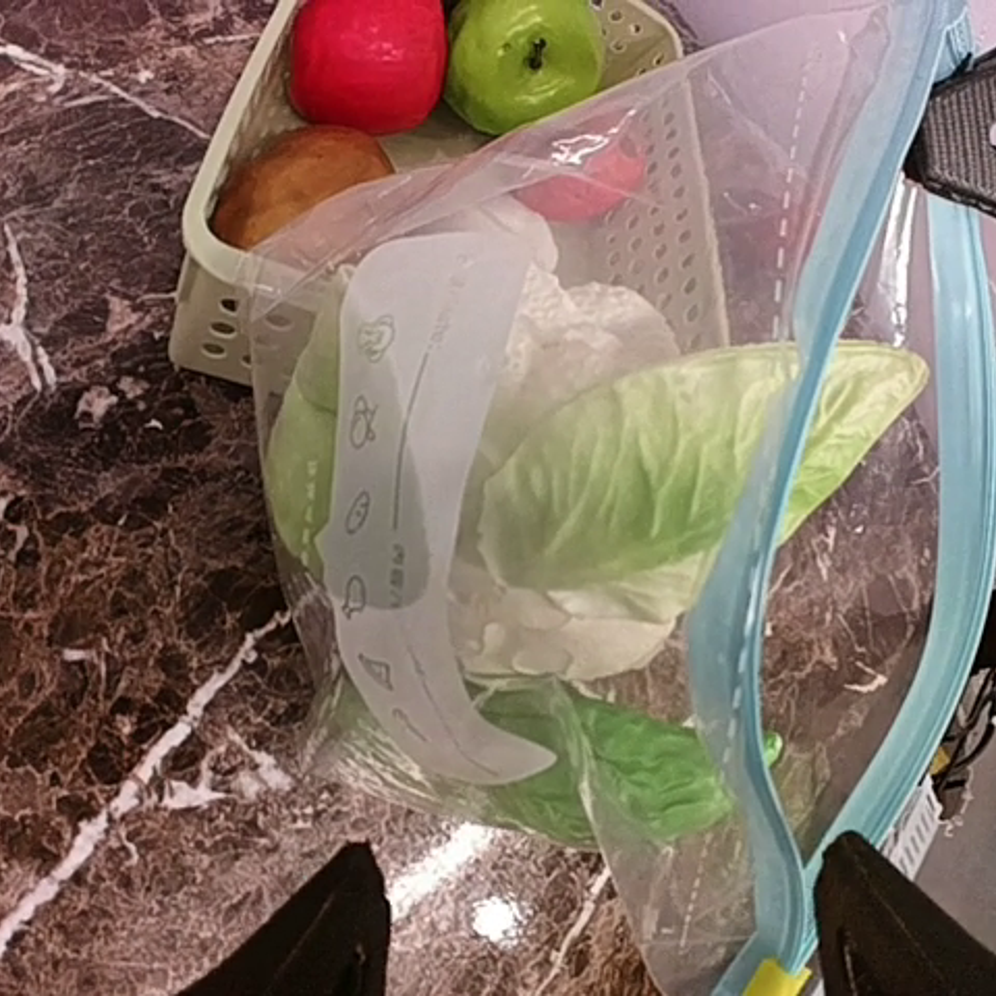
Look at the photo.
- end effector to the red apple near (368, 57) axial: 22.2 cm
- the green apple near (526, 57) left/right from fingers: left 3.0 cm
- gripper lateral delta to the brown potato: left 9.8 cm
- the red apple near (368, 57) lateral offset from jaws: left 9.0 cm
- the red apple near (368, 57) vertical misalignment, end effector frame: up 15.2 cm
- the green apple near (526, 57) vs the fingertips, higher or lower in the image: higher
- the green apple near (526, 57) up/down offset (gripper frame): up 15.2 cm
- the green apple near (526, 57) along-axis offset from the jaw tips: 25.1 cm
